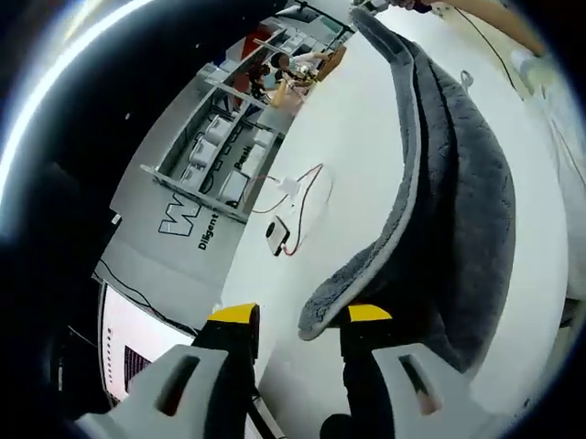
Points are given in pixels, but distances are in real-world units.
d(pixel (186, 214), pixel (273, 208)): 2.2 metres.
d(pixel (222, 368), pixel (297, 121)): 1.3 metres.
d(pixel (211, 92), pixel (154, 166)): 1.3 metres.
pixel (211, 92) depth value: 2.0 metres.
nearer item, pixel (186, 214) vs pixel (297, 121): Pixel (297, 121).
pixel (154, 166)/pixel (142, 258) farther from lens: Pixel (154, 166).
